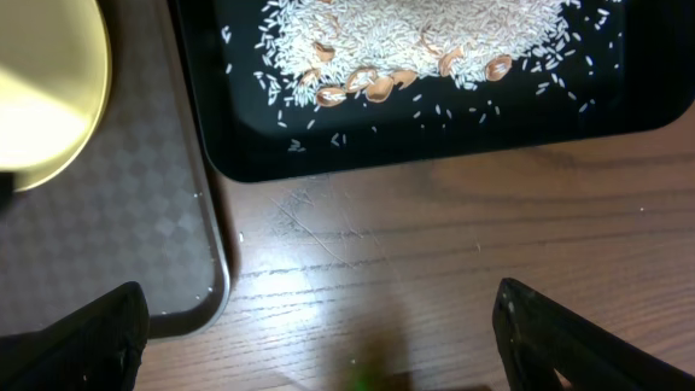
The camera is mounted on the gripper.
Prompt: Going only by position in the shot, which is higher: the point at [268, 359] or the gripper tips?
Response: the gripper tips

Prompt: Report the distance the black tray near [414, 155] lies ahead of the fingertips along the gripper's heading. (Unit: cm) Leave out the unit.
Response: 16.2

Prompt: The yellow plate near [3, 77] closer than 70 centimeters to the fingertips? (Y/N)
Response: Y

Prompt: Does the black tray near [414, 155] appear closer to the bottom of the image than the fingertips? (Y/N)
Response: N

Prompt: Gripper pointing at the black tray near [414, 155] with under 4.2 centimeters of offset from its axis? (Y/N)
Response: N

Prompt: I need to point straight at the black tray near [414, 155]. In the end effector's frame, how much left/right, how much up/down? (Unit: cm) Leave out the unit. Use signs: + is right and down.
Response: 6.4, 2.4

